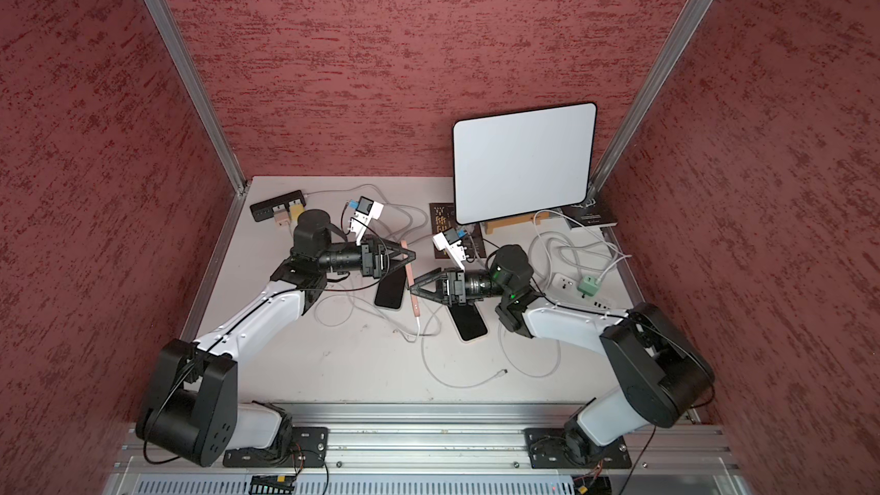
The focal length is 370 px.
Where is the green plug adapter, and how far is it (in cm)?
(588, 285), 92.2 cm
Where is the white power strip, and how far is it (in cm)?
(560, 286), 96.6 cm
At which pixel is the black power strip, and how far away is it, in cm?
(263, 210), 111.5 cm
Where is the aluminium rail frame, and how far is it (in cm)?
(681, 475), 77.5 cm
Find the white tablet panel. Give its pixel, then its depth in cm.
(525, 162), 105.9 cm
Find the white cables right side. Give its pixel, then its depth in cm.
(557, 235), 111.2 cm
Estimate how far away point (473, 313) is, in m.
0.937
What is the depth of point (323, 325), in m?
0.922
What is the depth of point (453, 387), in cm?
83.7
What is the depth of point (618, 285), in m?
1.016
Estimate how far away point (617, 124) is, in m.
1.096
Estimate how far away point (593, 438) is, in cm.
62.8
